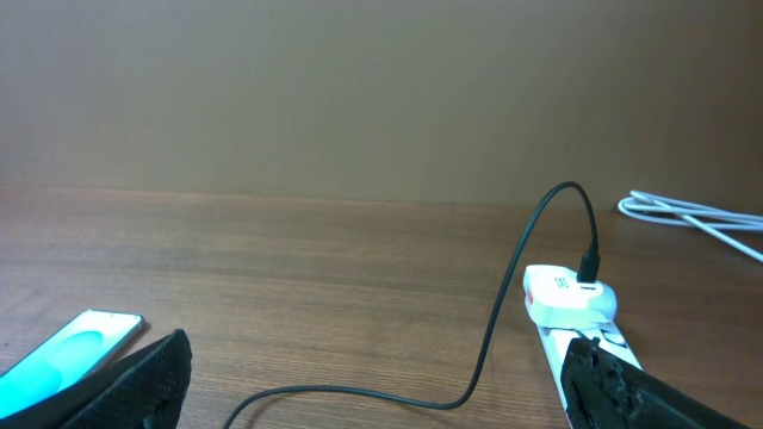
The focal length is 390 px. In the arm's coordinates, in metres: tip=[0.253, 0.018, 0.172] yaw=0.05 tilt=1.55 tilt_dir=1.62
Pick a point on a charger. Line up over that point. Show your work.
Charger: pixel (570, 300)
Going straight down, the gripper lands: below the picture
Offset right in the picture ≈ 0.162 m
Offset up in the picture ≈ 0.190 m
Picture right, in the arm's axes = (cos(yaw), sin(yaw)) = (cos(0.05), sin(0.05)) = (0.999, 0.050)
Picture up, in the arm's axes = (-sin(yaw), cos(yaw)) = (-0.050, 0.999)
Move = offset right × picture right + offset up × picture up = 0.162 × (0.999, 0.050) + 0.190 × (-0.050, 0.999) = (0.152, 0.198) m
Goal = tip + move = (0.253, 0.018) + (0.152, 0.198) = (0.405, 0.216) m
Length of the move = √(0.152² + 0.198²) = 0.250 m
Lined up before moving (within 0.02 m)? 0.250 ≥ 0.02, so no
